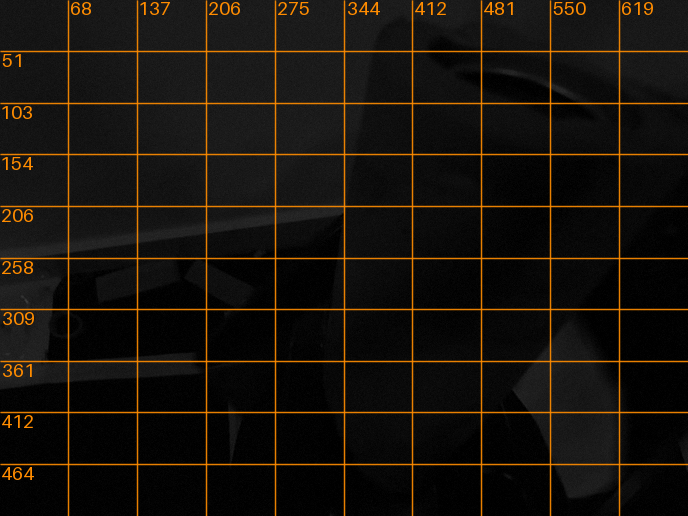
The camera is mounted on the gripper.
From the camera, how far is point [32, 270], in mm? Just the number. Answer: 662
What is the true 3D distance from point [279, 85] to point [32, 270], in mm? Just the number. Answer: 461
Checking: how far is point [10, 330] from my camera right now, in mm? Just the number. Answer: 669
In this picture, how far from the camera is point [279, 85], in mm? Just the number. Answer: 439
